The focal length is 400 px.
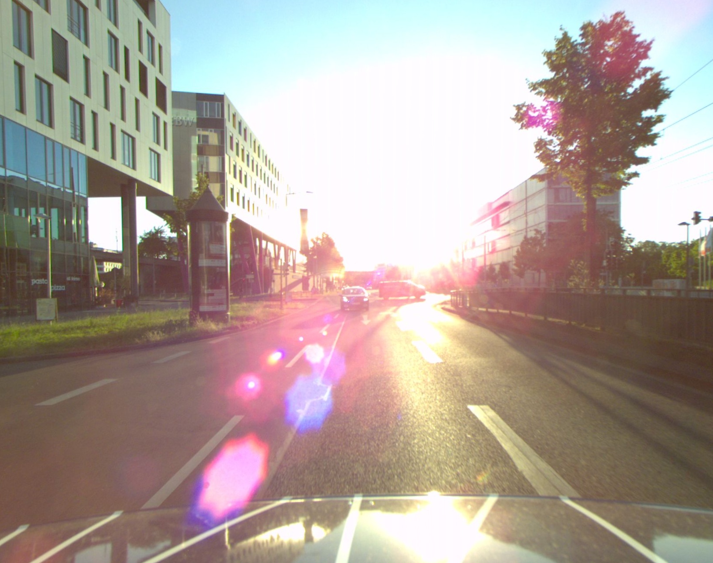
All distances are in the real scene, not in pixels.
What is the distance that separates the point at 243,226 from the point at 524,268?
176 feet

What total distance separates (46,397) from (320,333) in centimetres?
868

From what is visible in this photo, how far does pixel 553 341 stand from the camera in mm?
9918

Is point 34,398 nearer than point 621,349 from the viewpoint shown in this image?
Yes

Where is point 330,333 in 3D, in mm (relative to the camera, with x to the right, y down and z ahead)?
(-912, 1870, 14318)

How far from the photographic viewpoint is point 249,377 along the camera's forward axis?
25.2 ft

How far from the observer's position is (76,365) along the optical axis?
895 centimetres

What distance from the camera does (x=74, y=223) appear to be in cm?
2635

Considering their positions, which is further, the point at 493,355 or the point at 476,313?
the point at 476,313

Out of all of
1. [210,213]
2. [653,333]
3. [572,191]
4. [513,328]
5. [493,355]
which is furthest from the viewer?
[210,213]

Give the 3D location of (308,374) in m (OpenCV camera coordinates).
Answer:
(-0.95, 1.83, 7.81)

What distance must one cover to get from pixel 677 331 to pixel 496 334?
20.1ft

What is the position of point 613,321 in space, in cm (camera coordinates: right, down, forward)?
(534, 84, 826)

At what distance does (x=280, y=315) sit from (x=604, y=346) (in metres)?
16.5

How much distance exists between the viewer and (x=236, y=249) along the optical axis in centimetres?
7740

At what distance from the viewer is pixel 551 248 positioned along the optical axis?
2700 inches

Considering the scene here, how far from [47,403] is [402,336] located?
905 centimetres

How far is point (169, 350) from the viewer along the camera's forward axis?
1115cm

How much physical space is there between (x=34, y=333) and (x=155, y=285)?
60.6 metres

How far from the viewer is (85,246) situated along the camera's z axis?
2740 cm

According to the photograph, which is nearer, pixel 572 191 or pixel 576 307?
pixel 576 307

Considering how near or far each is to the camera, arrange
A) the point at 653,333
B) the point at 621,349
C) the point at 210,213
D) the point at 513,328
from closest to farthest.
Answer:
the point at 653,333 → the point at 621,349 → the point at 513,328 → the point at 210,213

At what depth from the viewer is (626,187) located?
10.3 m
